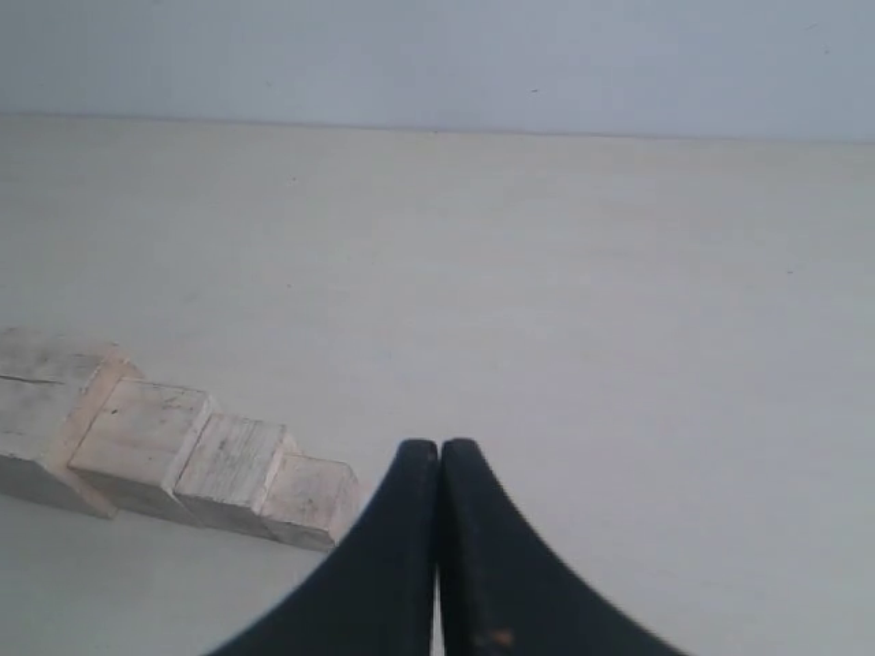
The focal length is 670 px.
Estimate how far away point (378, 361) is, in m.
0.47
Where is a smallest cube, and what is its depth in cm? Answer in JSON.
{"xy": [311, 506], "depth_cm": 36.4}
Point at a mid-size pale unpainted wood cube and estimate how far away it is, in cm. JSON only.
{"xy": [138, 444], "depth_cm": 37.9}
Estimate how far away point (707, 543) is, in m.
0.36
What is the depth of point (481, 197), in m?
0.56
